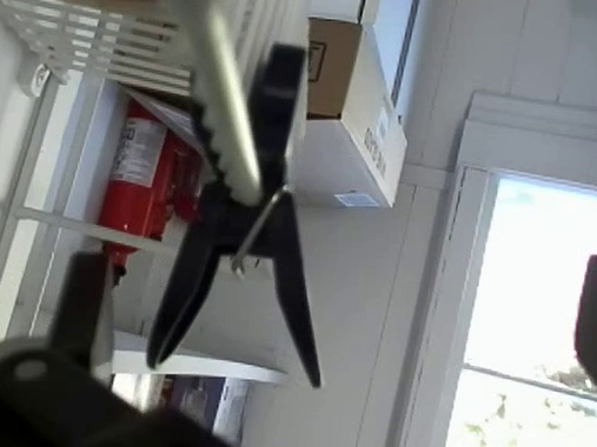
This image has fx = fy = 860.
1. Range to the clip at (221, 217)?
Roughly 0.17 metres.
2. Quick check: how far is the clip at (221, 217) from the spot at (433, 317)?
Straight line: 1.31 metres.
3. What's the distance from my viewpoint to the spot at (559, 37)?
The spot at (559, 37) sits about 1.50 metres away.
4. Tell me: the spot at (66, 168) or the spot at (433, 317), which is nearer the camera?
The spot at (66, 168) is in front.
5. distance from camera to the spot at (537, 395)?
That's 1.46 metres.
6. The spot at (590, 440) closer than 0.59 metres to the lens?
No
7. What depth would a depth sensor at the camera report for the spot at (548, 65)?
Around 1.49 metres.
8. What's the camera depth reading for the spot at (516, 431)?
Depth: 1.46 metres.
